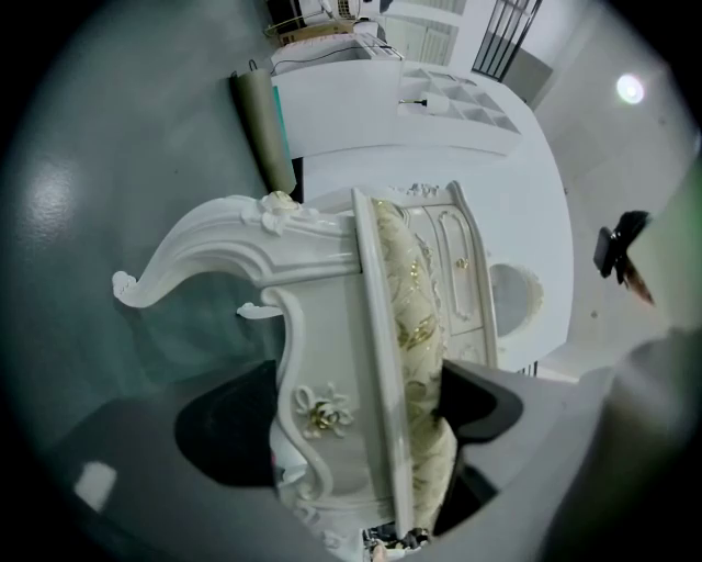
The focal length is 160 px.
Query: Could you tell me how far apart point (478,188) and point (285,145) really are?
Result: roughly 117.8 cm
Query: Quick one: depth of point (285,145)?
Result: roughly 62.1 cm
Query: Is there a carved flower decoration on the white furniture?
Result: Yes, there is a carved flower on the white furniture.
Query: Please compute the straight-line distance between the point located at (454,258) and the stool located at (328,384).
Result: roughly 45.1 cm
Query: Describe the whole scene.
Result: The view is turned sideways in an indoor room with a shiny grey-green floor and pale walls. A carved white seat with a patterned cushion is in the middle, with an ornate white piece with drawers behind it. Other white furniture and a rolled-up greyish item are further back, and the gripper's dark fingers show at the bottom.
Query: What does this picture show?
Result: It shows an ornate white piece of furniture with a curved leg and a cream and gold patterned cushion, seen between dark gripper fingers.
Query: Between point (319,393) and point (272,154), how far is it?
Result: roughly 81.8 cm
